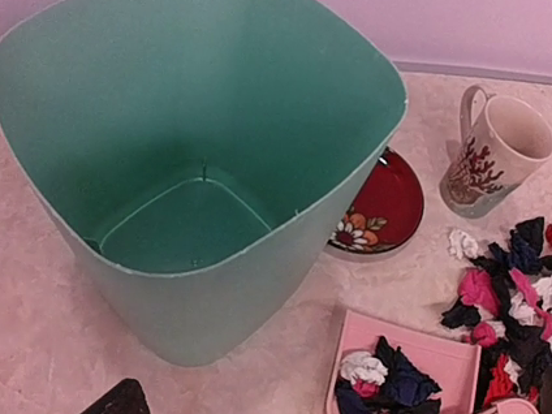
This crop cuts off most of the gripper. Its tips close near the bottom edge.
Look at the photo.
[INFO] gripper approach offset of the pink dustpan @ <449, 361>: 9.4 in.
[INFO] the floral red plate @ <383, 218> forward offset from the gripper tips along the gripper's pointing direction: 15.1 in.
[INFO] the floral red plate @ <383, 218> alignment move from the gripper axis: 2.0 in right, 7.1 in down.
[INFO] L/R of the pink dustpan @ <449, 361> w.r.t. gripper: Right.
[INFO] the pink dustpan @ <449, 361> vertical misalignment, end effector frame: 10.3 in down.
